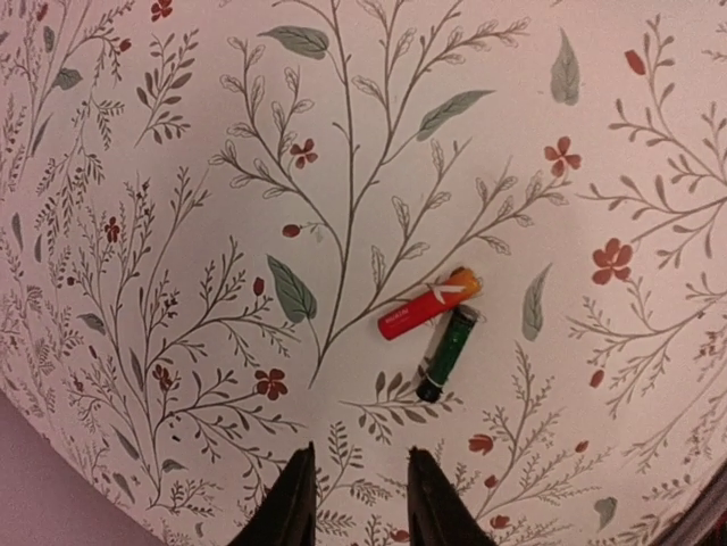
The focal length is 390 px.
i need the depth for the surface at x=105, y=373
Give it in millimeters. 219 millimeters or so.
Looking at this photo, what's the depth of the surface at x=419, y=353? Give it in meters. Estimated at 0.159 meters.
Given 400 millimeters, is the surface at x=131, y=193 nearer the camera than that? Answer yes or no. Yes
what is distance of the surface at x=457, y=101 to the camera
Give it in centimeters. It's about 13.6 centimeters away.
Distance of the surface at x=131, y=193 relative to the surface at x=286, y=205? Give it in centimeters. I get 9.7 centimeters.
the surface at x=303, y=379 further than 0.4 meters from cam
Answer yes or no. No
